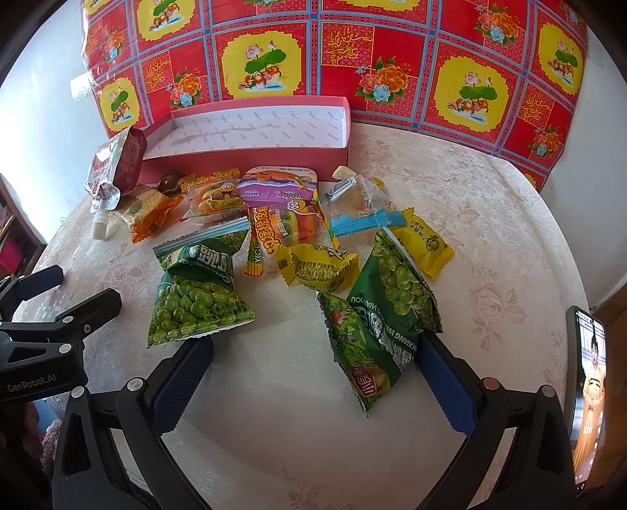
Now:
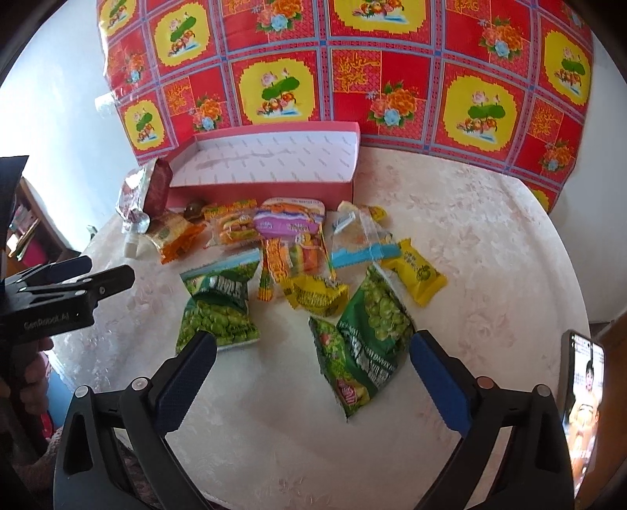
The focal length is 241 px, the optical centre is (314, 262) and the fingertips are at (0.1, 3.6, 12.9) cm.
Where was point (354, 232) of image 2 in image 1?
[355, 198]
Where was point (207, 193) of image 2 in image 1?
[184, 164]
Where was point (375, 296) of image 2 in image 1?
[390, 265]
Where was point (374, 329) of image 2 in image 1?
[393, 303]
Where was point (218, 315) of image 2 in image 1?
[200, 292]
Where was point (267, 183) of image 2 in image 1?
[252, 149]
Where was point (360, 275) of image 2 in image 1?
[362, 245]
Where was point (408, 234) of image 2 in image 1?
[408, 204]
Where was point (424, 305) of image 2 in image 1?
[435, 277]
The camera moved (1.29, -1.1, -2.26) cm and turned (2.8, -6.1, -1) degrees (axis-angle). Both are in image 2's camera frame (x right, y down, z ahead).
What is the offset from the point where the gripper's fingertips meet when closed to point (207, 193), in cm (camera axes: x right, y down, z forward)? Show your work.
Match in image 1: (184, 164)
Lens distortion: too large to triangulate
Estimated depth: about 21.9 cm
Right of the camera: about -10.8 cm
Down from the camera: about -6.9 cm
Offset = (right, down, depth) - fingertips = (-10.8, -6.9, 21.9) - (0.1, 3.6, 12.9) = (-10.9, -10.5, 9.0) cm
Between the fingers? no
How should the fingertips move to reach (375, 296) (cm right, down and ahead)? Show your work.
Match in image 1: (390, 265)
Lens distortion: small
With the camera's turn undone = (390, 265) rotated by (-2.8, 6.1, 1) degrees = (419, 279)
Shift in x = 419 - 375 = 44 px
Pixels from centre = 419 - 314 = 105 px
Depth = (focal length * move right - pixels from centre * move ahead) / shift = (241 * 1.29 - 105 * (-2.26)) / 44 = (310.89 - (-237.3)) / 44 = 548.19 / 44 = 12.5 cm
Right of the camera = (x - centre x) * depth / focal length = (375 - 314) * 12.5 / 241 = 3.2 cm
Down from the camera = (y - centre y) * depth / focal length = (296 - 262) * 12.5 / 241 = 1.8 cm
Offset = (right, down, depth) - fingertips = (3.2, 1.8, 12.5) - (0.1, 3.6, 12.9) = (3.1, -1.8, -0.4) cm
Between the fingers? no
